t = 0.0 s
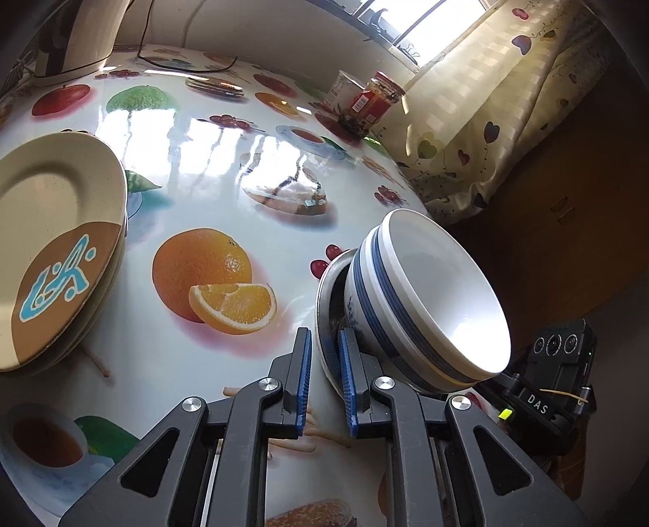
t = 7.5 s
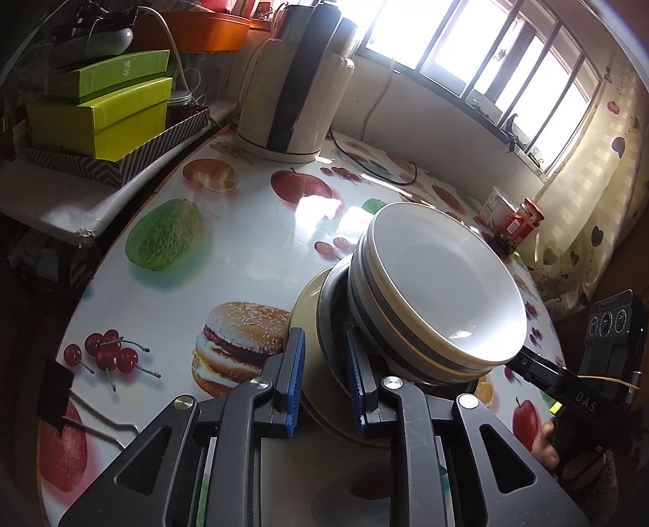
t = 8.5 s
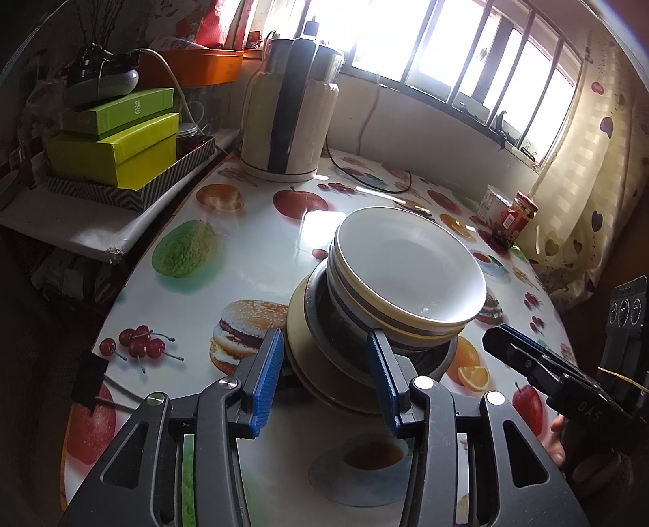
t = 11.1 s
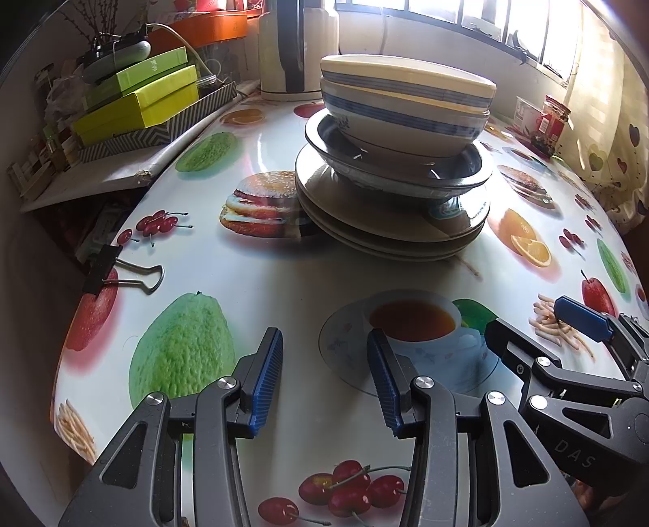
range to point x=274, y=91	33.7 cm
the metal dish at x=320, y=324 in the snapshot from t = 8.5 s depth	15.8 cm
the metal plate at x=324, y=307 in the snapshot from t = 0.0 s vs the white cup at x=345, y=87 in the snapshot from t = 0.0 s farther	the white cup
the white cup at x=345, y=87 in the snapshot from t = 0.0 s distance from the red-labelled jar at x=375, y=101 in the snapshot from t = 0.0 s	9.0 cm
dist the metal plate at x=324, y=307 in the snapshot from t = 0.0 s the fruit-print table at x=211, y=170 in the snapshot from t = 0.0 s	14.7 cm
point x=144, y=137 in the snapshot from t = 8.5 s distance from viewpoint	24.7 cm
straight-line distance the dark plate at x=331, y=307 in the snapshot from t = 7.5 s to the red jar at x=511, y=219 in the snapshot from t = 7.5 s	54.1 cm
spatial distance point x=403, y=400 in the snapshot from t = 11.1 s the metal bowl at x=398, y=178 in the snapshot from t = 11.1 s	9.5 cm
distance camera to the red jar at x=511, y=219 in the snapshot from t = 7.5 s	43.4 cm
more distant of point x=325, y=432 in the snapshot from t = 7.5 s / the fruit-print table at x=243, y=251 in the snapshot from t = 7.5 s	the fruit-print table at x=243, y=251 in the snapshot from t = 7.5 s
